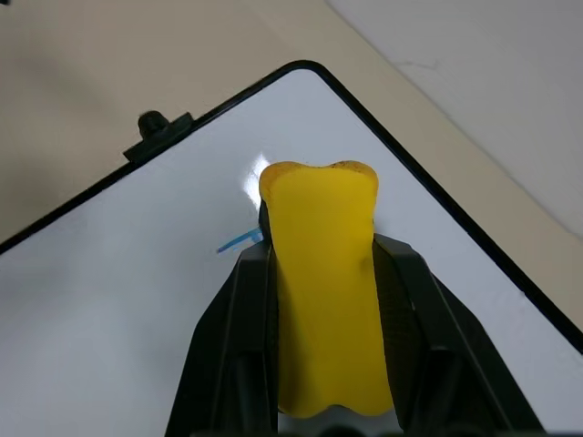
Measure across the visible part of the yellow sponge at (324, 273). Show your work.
Physical size ≈ 6.1 cm
Endpoints: (317, 167), (333, 405)
Size in the image = sqrt((333 - 317)^2 + (405 - 167)^2) = 239 px
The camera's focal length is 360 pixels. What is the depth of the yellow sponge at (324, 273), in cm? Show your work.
Distance = focal length * physical size / size in the image = 360 * 6.1 / 239 = 9.2 cm
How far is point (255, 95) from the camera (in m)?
0.172
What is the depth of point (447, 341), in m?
0.063
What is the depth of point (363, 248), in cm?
9.5
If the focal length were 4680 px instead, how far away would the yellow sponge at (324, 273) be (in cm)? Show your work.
Distance = focal length * physical size / size in the image = 4680 * 6.1 / 239 = 119.4 cm
